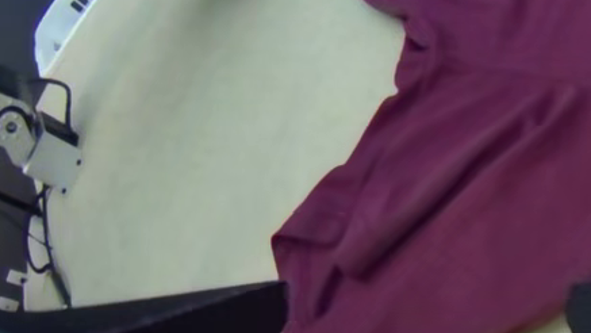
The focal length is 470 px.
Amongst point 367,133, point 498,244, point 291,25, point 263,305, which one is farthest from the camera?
point 291,25

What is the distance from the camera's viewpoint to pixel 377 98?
0.925 ft

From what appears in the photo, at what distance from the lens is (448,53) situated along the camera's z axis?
25.6 centimetres

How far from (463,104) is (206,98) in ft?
0.749

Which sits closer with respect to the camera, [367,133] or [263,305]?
[263,305]

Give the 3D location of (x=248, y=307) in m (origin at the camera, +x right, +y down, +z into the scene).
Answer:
(-0.011, 0.028, 0.091)

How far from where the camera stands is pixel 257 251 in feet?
0.974

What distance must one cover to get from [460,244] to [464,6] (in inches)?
5.85

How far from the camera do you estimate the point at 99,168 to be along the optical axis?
0.472 meters

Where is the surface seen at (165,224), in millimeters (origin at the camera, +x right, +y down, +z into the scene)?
(-107, 45, 366)

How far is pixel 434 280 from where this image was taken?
21.1 cm

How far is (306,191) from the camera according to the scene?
28.9cm

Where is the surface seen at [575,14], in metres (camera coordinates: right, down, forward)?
(0.153, -0.090, 0.219)

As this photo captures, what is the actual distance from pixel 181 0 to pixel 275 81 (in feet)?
0.761

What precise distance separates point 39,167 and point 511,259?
0.507 m

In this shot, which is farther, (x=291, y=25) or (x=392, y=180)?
(x=291, y=25)

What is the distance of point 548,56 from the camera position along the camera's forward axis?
0.221 metres

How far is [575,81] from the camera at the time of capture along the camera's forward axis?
0.205 m

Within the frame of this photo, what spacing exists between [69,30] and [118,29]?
547 mm

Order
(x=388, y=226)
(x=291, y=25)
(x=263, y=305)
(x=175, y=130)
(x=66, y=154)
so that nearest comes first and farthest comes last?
(x=263, y=305)
(x=388, y=226)
(x=291, y=25)
(x=175, y=130)
(x=66, y=154)

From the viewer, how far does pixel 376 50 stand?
298 millimetres

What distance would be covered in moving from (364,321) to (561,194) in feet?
0.383

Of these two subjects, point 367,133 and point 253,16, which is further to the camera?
point 253,16
